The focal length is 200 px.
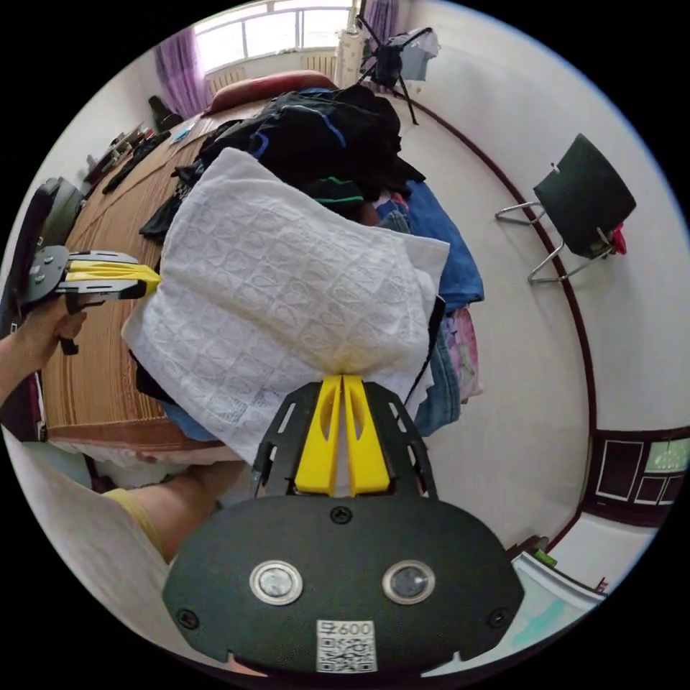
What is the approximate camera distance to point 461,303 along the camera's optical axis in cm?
36.7

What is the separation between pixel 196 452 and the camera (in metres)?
0.294

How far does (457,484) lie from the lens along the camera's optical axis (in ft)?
3.432

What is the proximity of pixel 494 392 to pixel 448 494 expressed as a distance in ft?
2.497

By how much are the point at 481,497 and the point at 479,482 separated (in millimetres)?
150

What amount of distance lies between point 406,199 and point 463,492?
5.335 ft

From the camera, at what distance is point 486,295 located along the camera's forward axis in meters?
1.232

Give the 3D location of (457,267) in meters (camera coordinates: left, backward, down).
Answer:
(-0.248, -0.365, -0.184)

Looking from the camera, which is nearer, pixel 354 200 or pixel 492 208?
pixel 354 200

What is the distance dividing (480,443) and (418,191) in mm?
1443

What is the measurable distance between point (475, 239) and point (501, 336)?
0.825 meters

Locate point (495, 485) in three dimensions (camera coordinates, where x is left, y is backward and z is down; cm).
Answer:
(-116.6, -105.4, 99.5)

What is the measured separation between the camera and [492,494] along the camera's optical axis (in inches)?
41.06

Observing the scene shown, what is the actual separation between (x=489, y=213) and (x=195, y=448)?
8.360ft

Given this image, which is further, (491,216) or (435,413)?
(491,216)

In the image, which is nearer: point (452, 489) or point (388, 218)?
point (388, 218)

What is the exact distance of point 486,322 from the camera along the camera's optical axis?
1208 mm

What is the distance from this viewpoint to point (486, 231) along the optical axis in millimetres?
1324

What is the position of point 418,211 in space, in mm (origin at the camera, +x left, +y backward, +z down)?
(-177, -375, -324)

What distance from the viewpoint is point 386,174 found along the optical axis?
1.198 feet

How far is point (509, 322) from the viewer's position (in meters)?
1.221
